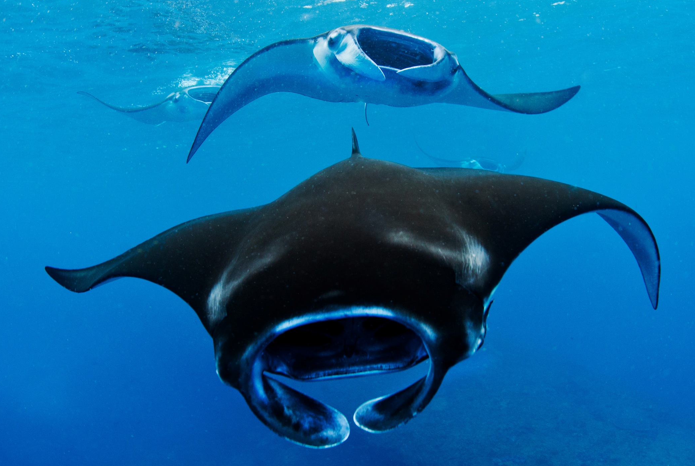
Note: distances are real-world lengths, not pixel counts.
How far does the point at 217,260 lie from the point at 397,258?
90 centimetres

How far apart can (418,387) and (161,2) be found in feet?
47.1

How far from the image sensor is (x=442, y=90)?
457 centimetres

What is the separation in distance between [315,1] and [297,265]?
45.5 feet

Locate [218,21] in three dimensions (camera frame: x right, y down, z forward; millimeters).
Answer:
(-4341, -7092, 13601)

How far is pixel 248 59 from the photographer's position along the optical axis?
4574mm

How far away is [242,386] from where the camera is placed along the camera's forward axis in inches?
46.2

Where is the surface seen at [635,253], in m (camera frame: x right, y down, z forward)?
(1.52, 0.11, 2.08)

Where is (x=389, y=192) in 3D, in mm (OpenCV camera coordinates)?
(167, -160, 1585)

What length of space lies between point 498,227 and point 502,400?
11.3m

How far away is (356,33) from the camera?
4130 millimetres

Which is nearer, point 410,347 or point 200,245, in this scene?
point 410,347

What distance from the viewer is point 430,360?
1.11 m

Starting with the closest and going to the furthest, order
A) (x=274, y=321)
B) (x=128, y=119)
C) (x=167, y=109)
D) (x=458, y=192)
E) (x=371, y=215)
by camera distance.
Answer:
(x=274, y=321) < (x=371, y=215) < (x=458, y=192) < (x=167, y=109) < (x=128, y=119)

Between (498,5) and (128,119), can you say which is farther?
(128,119)

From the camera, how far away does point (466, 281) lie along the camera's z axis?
128 cm

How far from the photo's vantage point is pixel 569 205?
1.64 meters

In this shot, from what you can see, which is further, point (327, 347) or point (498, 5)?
point (498, 5)

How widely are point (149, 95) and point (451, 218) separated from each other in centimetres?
2092

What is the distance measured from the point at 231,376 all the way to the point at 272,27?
612 inches

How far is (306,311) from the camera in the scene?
108cm

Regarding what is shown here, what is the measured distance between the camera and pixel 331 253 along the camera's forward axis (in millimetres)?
1211

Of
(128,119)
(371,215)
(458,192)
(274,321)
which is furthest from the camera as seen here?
(128,119)
